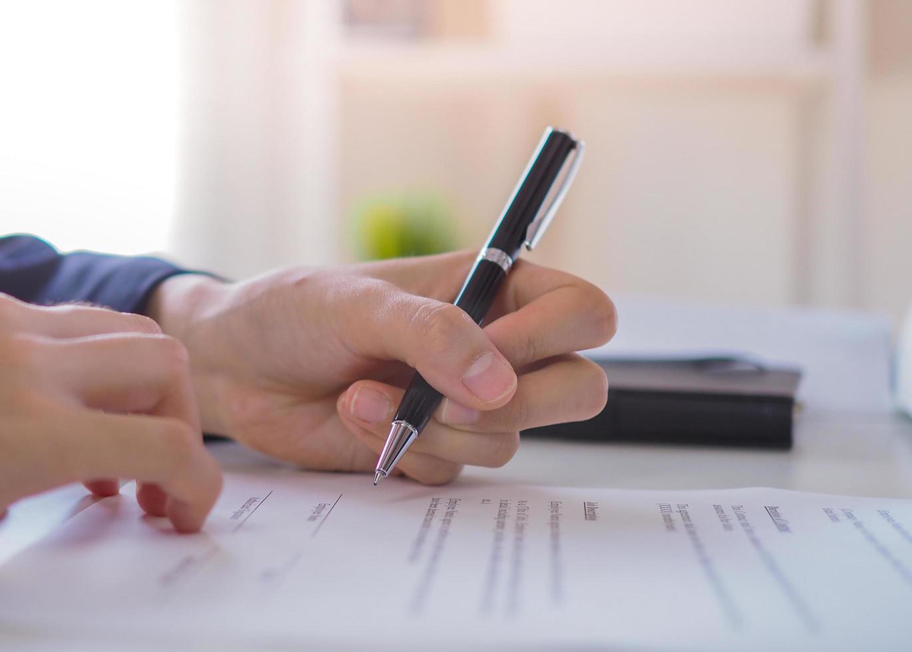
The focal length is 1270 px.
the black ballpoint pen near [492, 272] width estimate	1.2 centimetres
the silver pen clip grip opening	0.4 centimetres
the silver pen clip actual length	4.2 centimetres
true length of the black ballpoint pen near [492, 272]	13.7 centimetres
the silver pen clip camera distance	45.1 centimetres
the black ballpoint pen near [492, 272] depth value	43.0 centimetres
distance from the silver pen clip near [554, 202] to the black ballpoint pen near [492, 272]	4.1 centimetres
